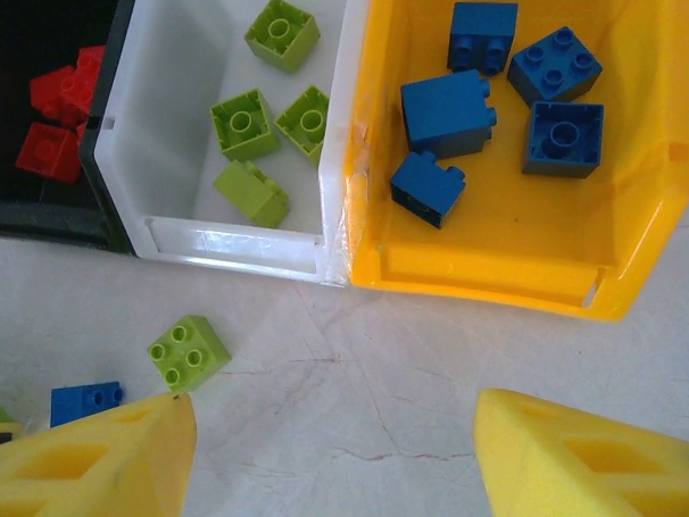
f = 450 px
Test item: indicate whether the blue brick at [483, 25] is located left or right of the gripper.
Right
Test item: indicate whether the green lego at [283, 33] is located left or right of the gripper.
Left
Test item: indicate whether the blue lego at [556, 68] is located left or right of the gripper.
Right
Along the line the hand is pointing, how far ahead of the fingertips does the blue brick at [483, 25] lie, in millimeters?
Around 186 mm
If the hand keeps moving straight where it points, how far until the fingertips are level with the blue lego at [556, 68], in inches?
Around 6.7 in
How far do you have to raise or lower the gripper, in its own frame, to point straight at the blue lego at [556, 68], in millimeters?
54 mm up
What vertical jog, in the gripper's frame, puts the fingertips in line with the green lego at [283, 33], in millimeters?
69 mm up
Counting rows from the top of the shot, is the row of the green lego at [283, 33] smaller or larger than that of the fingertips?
Smaller
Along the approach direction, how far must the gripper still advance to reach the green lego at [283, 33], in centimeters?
Around 23.9 cm
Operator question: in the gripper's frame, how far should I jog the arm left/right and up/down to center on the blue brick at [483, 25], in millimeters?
79 mm to the right, 73 mm up
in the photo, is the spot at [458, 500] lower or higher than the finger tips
Lower
